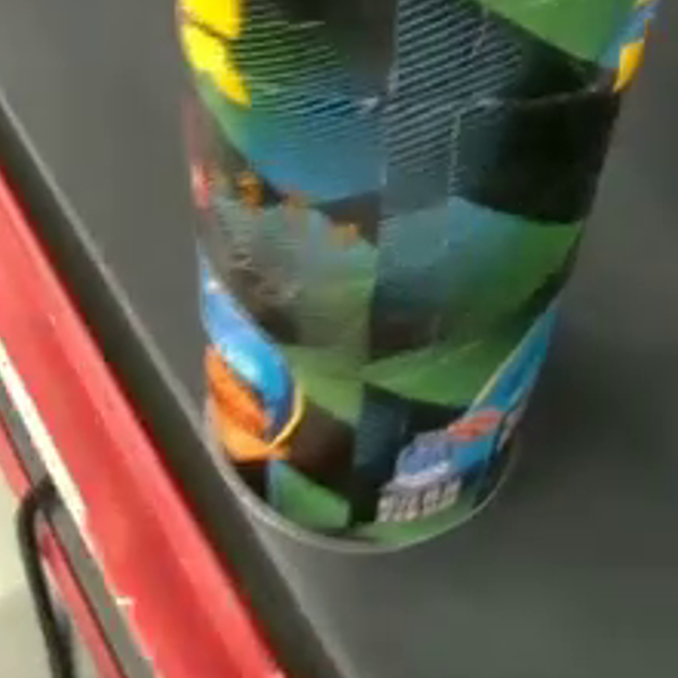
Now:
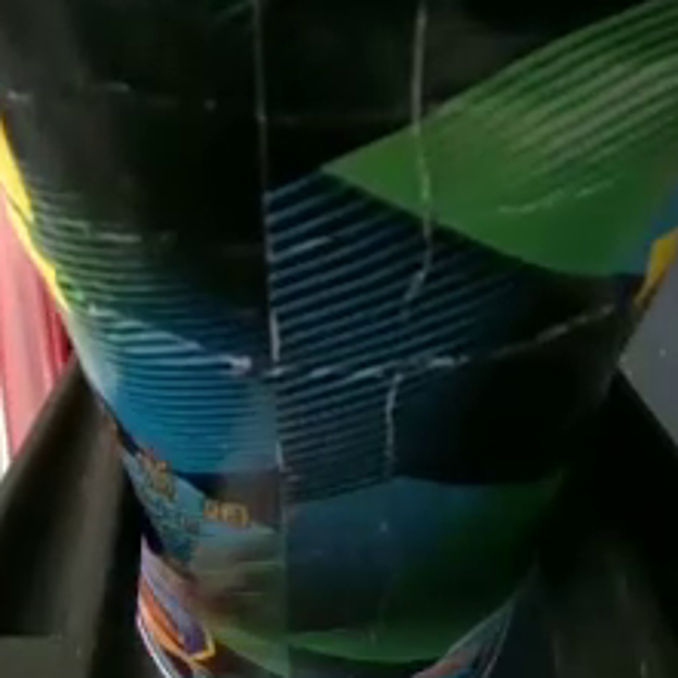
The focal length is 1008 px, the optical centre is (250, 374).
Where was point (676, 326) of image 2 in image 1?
hidden
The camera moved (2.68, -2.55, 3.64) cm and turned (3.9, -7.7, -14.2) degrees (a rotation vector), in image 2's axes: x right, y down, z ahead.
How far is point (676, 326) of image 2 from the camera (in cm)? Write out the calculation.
Same point in image 1: hidden, so can't triangulate
Depth ≈ 23.1 cm
